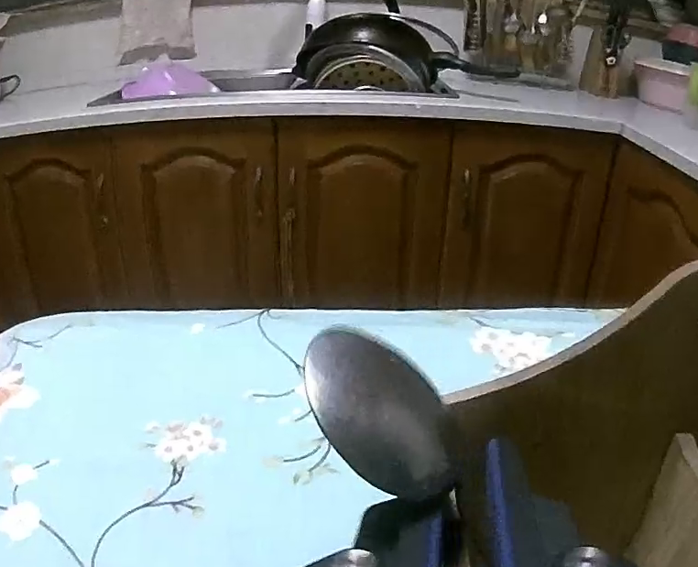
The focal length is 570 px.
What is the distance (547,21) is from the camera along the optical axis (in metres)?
1.339

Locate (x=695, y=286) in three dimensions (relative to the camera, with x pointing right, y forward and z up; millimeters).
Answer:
(91, 135, 0)

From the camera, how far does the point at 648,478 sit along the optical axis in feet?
0.515

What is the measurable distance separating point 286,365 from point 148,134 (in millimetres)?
812

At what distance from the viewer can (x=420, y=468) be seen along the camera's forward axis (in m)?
0.097

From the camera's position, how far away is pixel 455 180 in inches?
42.44

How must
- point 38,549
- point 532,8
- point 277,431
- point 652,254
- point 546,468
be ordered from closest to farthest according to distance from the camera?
point 546,468, point 38,549, point 277,431, point 652,254, point 532,8

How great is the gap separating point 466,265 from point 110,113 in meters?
0.769

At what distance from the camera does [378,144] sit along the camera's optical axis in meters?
1.052

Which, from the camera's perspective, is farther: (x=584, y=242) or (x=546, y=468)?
(x=584, y=242)

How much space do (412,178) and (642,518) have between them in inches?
37.52

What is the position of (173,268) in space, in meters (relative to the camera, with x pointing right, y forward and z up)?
(-0.360, 1.153, 0.033)

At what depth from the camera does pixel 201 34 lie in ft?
4.634

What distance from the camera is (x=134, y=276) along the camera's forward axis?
1162 millimetres

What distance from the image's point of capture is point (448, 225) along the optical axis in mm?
1110

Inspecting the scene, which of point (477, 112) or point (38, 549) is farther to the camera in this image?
point (477, 112)

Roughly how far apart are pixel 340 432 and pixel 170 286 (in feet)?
3.726

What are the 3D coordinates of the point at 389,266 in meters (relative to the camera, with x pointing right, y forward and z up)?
(0.080, 1.143, 0.034)

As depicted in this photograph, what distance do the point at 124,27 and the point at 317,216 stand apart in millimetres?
865

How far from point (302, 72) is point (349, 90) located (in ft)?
0.410

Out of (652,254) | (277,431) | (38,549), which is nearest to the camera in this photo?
(38,549)

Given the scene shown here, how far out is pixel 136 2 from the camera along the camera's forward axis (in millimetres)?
1381

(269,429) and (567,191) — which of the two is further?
(567,191)
